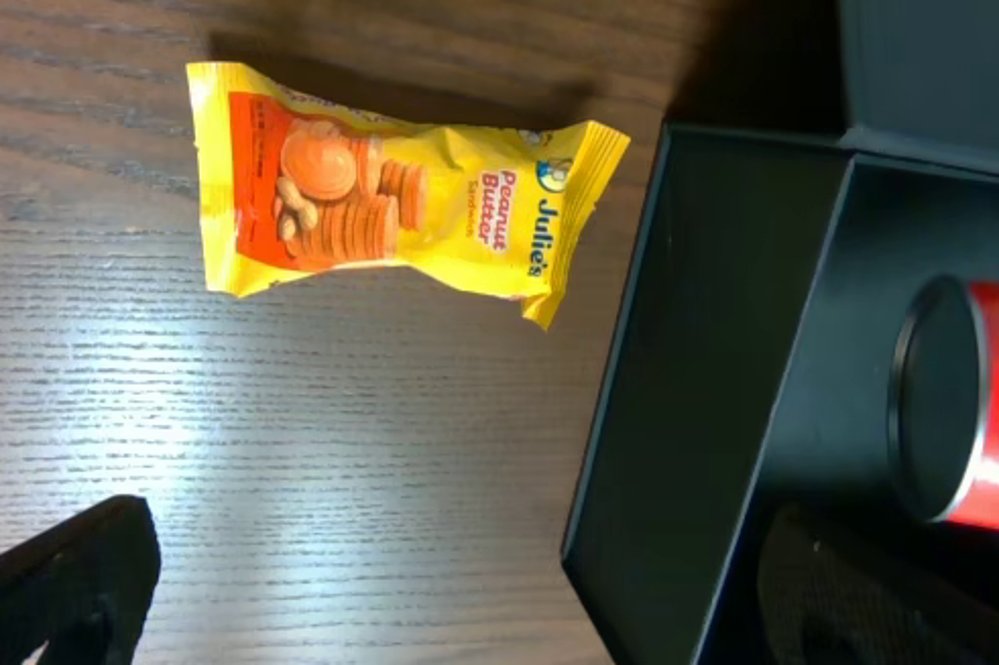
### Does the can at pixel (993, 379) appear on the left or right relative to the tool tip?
Right

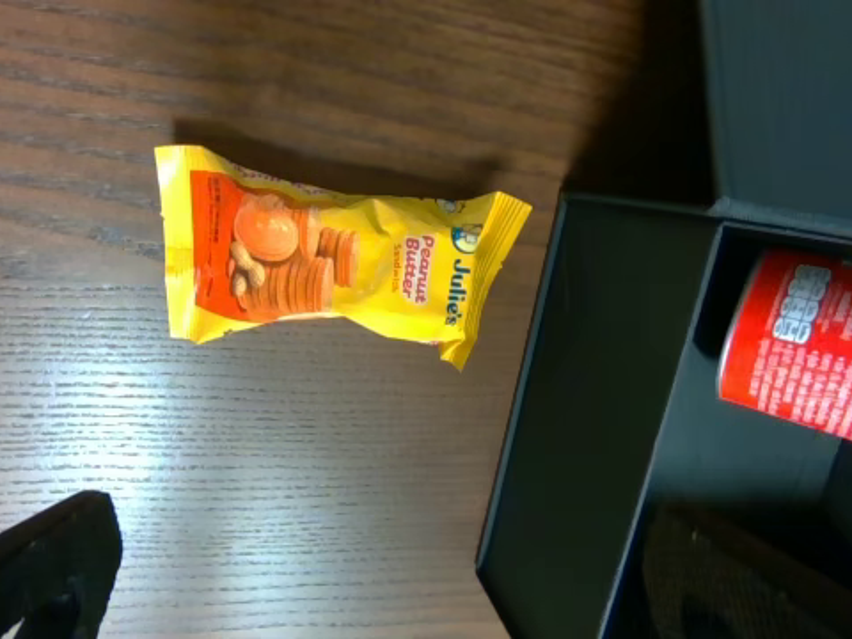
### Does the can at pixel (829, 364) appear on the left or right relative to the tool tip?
Right

